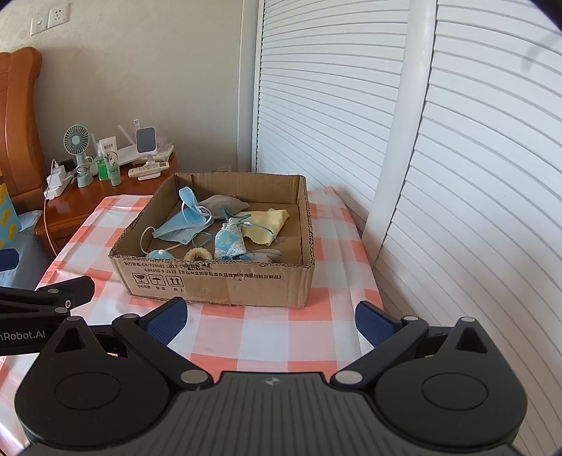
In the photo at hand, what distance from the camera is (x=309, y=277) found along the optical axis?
0.291m

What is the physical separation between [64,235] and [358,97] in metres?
0.830

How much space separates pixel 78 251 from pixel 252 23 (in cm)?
96.8

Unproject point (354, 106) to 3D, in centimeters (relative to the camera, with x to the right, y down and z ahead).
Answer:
(16.5, -26.9, 45.8)

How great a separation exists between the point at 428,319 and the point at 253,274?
285 millimetres

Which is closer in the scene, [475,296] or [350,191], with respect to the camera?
[475,296]

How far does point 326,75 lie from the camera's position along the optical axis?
19.97 inches

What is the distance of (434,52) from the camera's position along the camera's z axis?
0.731ft

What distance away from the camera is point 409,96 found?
28.9 centimetres

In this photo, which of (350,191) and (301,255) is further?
(350,191)

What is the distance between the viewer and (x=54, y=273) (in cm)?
34.0

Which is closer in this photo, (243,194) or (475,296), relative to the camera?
(475,296)

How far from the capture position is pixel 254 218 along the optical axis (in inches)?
17.89

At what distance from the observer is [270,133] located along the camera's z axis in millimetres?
887

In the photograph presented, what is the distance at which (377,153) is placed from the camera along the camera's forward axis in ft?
1.440

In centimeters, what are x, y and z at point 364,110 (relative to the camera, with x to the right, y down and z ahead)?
(17.6, -24.8, 43.5)

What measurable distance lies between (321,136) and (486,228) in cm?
45.5
